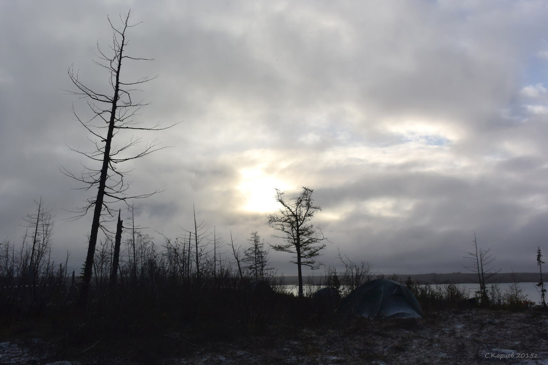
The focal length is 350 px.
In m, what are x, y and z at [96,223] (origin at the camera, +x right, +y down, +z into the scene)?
(-6.65, 1.52, 13.03)

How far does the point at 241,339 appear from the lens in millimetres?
11961

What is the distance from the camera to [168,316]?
13.2 metres

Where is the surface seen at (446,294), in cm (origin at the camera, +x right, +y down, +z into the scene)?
(1000, 647, 2012)

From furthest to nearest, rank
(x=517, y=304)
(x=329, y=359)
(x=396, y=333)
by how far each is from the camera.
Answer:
(x=517, y=304) > (x=396, y=333) > (x=329, y=359)

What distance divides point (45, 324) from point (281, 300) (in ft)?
30.8

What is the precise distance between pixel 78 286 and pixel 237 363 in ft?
27.6

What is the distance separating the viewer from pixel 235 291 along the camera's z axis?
15.7 m

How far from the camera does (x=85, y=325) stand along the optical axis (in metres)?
10.6

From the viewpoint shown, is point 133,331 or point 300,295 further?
point 300,295

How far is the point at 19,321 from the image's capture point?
11617 mm

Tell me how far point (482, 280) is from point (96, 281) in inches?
1032

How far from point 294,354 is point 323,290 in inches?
355

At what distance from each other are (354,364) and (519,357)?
186 inches

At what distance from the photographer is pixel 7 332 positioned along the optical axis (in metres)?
10.6

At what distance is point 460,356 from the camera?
10312 millimetres

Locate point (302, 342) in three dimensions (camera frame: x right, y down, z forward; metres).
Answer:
(0.97, 5.45, 11.80)

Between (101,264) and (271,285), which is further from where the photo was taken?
(101,264)

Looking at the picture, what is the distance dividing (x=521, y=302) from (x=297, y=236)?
17.6 metres

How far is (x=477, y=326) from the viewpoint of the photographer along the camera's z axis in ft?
43.5

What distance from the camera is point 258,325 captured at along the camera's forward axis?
1299 cm

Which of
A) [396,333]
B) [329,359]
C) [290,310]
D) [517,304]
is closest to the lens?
[329,359]

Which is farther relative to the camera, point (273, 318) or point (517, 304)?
point (517, 304)
